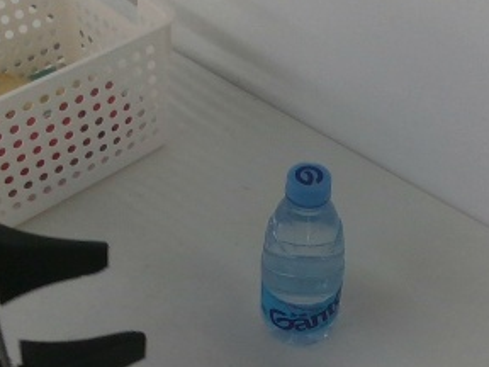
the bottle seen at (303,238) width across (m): 0.06
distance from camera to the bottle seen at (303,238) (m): 0.54
